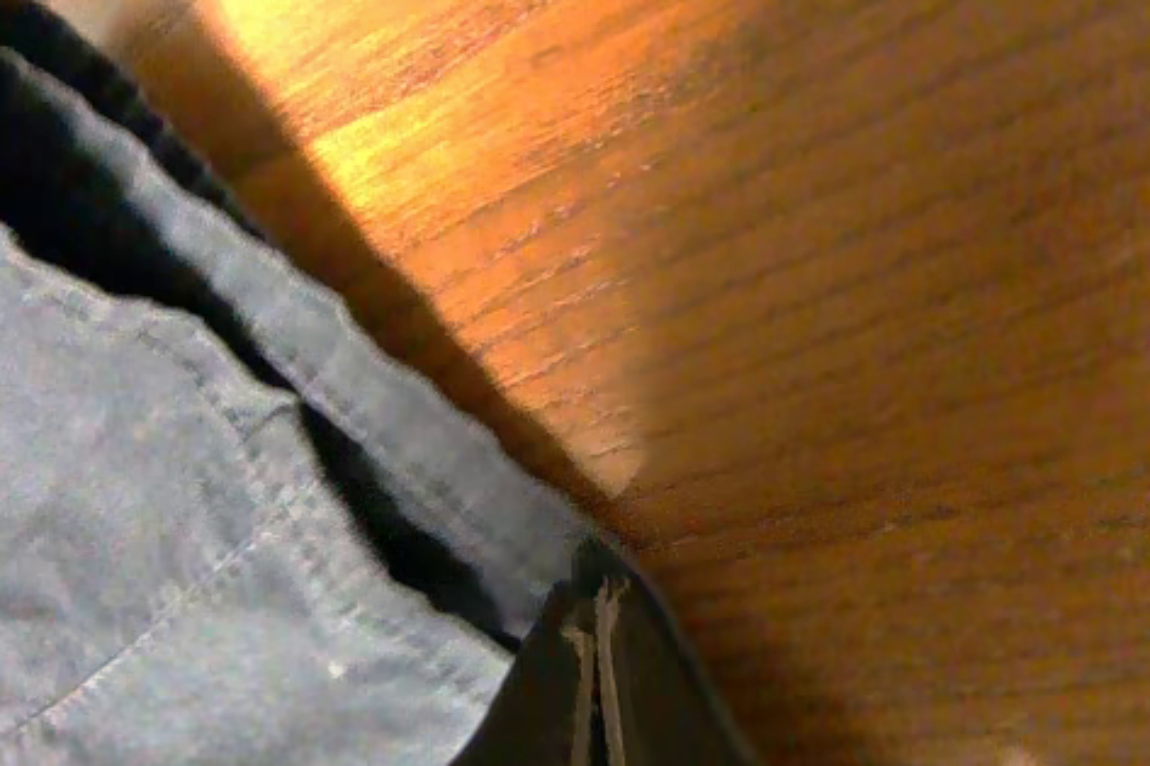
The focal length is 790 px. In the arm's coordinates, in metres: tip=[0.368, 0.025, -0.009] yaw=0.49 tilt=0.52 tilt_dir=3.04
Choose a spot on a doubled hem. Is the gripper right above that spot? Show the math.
Doubled hem: at (188, 334)
Where the gripper would land: (606, 626)
Offset right in the image ≈ -0.069 m
Offset up in the image ≈ 0.034 m
Image right, in the arm's axes = (cos(yaw), sin(yaw)) = (cos(0.49), sin(0.49)) = (0.882, 0.471)
Image up, in the arm's axes = (-sin(yaw), cos(yaw)) = (-0.471, 0.882)
Move = offset right · image right + offset up · image up = -0.069 · (0.882, 0.471) + 0.034 · (-0.471, 0.882) = (-0.077, -0.003) m
New position = tip + move = (0.368, 0.025) + (-0.077, -0.003) = (0.291, 0.022) m
Length of the move = √((-0.077)² + (-0.003)²) = 0.077 m
Lined up (within 0.02 m)? 0.077 ≥ 0.02, so no
